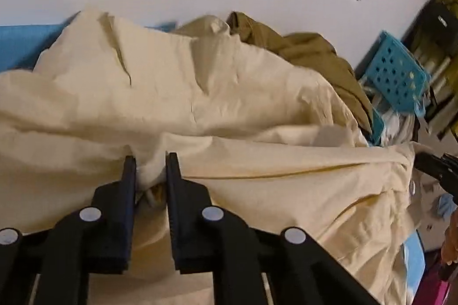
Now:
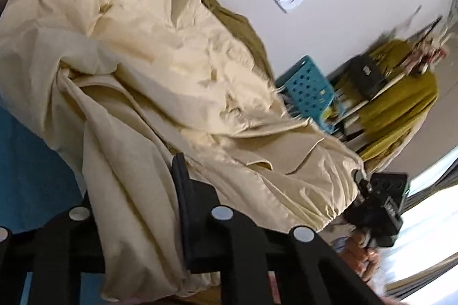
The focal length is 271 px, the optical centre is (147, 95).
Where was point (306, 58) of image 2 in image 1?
[383, 34]
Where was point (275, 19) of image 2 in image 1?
[348, 13]
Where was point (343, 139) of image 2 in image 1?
[435, 109]
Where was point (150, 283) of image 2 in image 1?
moved
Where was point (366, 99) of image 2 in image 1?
[449, 56]
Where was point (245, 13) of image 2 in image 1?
[315, 29]
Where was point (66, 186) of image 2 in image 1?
out of view
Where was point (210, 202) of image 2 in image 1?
on the gripper
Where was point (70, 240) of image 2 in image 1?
on the gripper
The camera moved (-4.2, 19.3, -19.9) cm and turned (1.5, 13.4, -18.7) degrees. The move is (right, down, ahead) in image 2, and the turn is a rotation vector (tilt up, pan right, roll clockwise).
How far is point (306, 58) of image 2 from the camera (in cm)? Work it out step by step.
In image 1: (383, 34)
Lens distortion: too large to triangulate
Depth ≈ 91.4 cm
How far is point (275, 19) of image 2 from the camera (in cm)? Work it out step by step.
In image 1: (348, 13)
Lens distortion: too large to triangulate
Depth ≈ 71.4 cm
